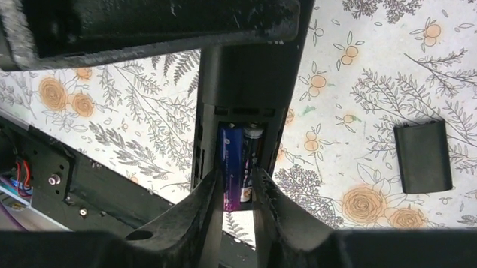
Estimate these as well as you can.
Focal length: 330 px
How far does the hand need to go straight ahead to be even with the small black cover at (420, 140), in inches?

3.5

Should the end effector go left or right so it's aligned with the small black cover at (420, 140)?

right

